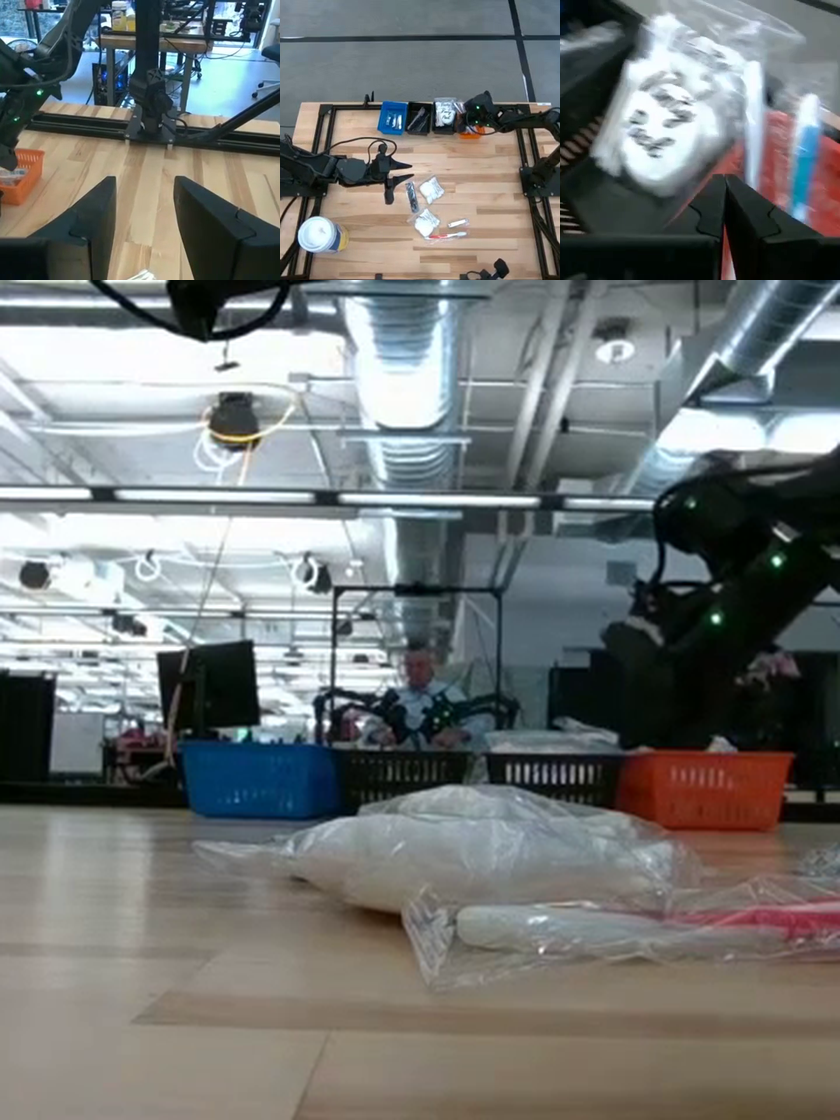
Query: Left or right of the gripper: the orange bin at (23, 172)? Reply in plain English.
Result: Left for the orange bin at (23, 172).
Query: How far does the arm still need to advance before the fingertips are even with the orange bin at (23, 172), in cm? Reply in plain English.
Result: 34.2 centimeters along the approach axis.
